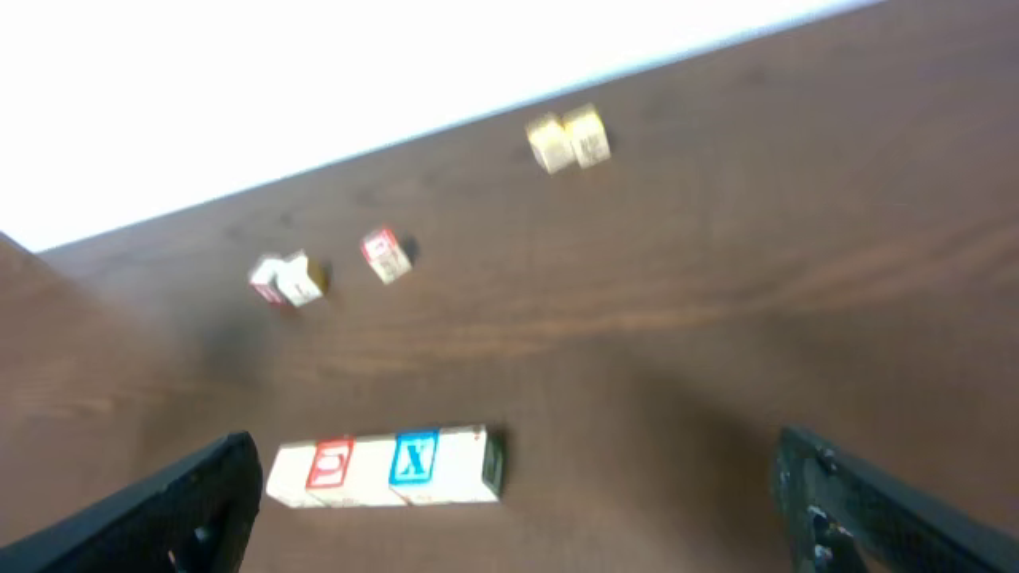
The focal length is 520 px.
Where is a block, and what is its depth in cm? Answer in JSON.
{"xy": [546, 134], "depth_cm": 46.8}
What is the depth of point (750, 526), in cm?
24.4
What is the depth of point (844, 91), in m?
0.413
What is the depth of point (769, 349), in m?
0.297
